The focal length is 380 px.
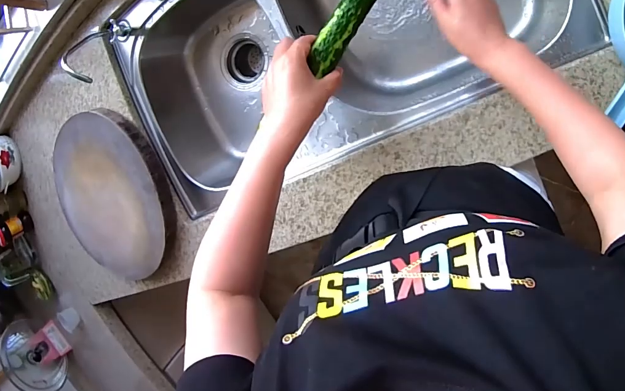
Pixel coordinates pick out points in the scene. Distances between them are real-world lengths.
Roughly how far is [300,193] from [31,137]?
2.639 feet

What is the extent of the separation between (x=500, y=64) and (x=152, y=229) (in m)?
0.645

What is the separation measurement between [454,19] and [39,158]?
1027 mm

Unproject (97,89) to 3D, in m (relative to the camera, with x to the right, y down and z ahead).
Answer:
(-0.454, -0.202, 0.674)

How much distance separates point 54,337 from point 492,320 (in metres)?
1.569

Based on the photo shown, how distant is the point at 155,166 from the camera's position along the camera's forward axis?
0.656m

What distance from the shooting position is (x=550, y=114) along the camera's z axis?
1.079ft

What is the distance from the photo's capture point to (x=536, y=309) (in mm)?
168

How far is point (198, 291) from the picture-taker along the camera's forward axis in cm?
37.5

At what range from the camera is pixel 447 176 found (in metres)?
0.403

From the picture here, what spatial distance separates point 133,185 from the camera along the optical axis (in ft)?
2.174

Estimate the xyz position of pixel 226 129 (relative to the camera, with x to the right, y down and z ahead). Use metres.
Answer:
(-0.189, -0.140, 0.805)

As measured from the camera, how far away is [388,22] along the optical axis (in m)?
0.646

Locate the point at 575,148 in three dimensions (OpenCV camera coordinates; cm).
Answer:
(26.7, -4.4, 31.8)

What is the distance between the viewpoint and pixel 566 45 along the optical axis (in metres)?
0.413

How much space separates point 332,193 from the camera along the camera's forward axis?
580 millimetres
